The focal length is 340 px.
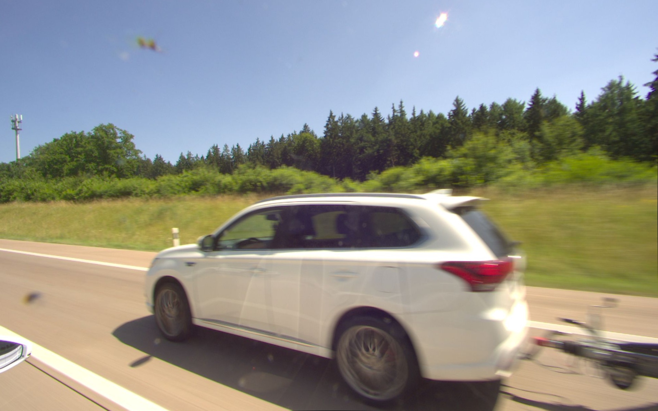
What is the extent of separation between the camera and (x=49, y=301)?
5933 millimetres

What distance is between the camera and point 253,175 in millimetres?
27589

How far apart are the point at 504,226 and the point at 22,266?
13.2m

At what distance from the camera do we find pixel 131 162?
78.6 m

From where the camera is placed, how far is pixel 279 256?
10.1 ft

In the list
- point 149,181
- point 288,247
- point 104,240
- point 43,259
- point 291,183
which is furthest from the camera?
point 149,181

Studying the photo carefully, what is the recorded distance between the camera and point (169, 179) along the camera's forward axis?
34.4m

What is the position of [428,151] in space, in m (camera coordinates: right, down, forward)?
(23.08, -13.44, 78.01)

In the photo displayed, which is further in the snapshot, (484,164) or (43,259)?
(484,164)

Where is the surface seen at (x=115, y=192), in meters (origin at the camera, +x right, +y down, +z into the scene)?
(-24.10, -2.09, 37.95)

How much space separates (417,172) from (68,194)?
1834 inches

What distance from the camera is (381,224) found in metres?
2.81

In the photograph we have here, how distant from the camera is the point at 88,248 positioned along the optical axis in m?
15.6

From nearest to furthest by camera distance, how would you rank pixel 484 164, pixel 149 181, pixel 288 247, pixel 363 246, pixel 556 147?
1. pixel 363 246
2. pixel 288 247
3. pixel 484 164
4. pixel 556 147
5. pixel 149 181

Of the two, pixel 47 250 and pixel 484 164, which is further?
pixel 484 164

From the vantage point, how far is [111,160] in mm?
76006

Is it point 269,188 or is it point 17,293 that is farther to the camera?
point 269,188

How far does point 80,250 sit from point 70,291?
964cm

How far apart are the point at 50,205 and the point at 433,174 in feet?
142

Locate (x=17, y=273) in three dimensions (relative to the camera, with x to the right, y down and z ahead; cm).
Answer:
(-824, 157, 889)

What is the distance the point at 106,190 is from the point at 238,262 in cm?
4292

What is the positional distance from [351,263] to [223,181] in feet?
94.5

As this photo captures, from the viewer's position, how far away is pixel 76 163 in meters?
76.6
